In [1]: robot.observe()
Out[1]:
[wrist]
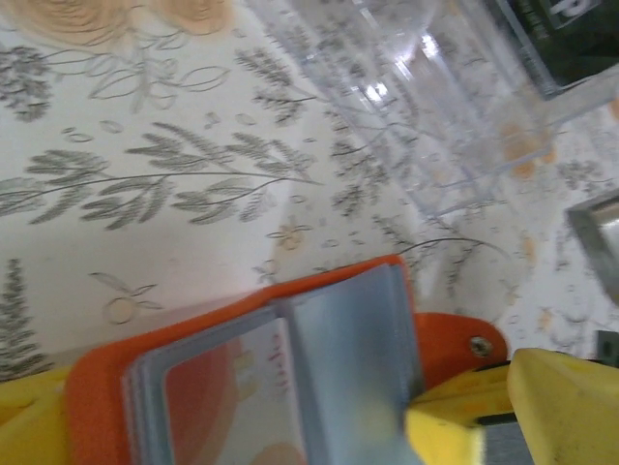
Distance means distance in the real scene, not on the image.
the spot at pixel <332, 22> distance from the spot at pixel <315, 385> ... 16.3 centimeters
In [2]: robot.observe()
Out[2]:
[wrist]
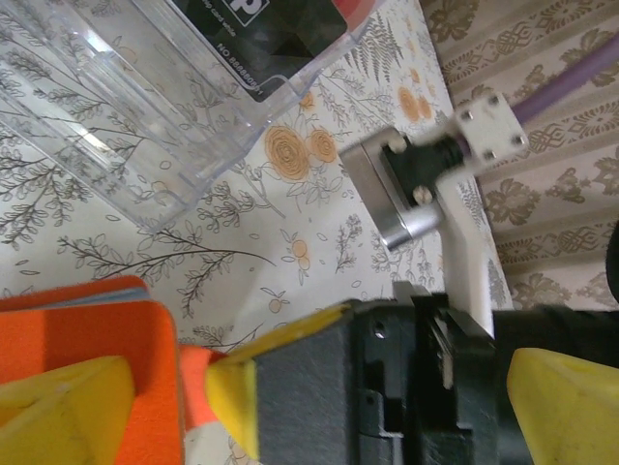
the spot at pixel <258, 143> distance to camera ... 23.9 centimeters
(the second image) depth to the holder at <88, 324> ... 9.6 centimeters
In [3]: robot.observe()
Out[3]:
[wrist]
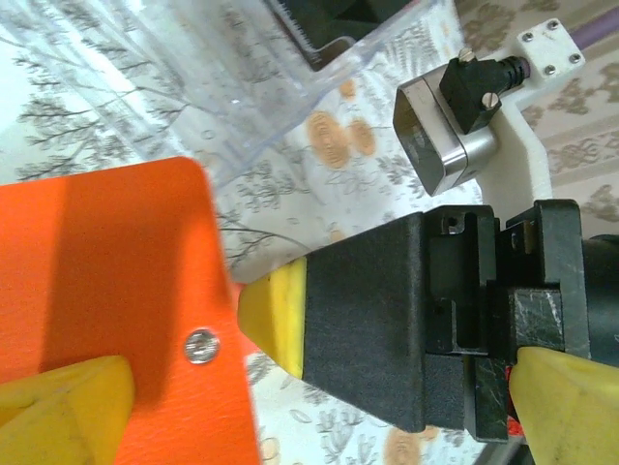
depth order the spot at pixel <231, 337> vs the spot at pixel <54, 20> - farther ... the spot at pixel <54, 20>
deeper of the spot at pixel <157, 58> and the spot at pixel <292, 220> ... the spot at pixel <292, 220>
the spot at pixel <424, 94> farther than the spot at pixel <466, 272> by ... 3.5 centimeters
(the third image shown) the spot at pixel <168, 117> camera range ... 16.4 centimeters
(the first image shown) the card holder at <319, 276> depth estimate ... 15.4 centimeters
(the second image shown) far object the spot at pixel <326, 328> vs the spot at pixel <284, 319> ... the spot at pixel <284, 319>
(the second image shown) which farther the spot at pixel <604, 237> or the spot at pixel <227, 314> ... the spot at pixel <604, 237>
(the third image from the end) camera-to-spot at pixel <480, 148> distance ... 23.3 centimeters
